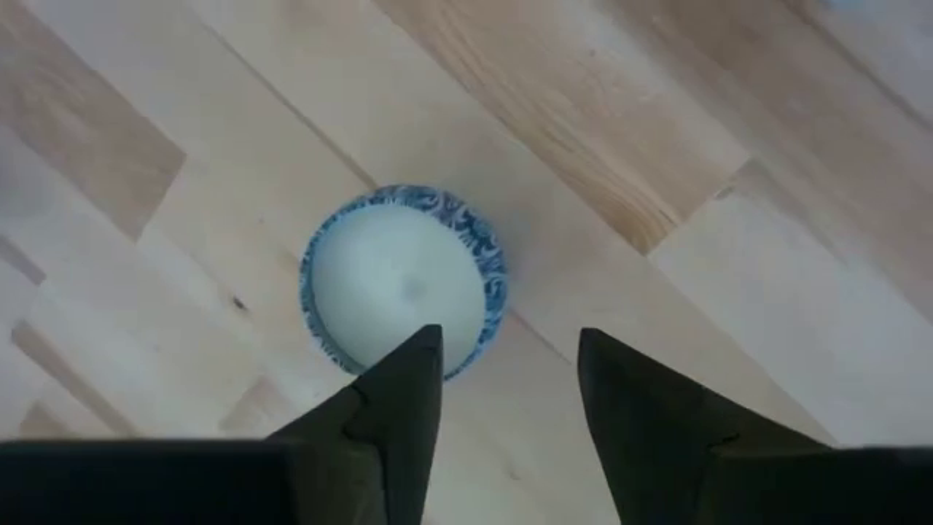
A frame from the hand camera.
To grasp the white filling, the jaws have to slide left.
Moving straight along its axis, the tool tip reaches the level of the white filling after 4 cm.
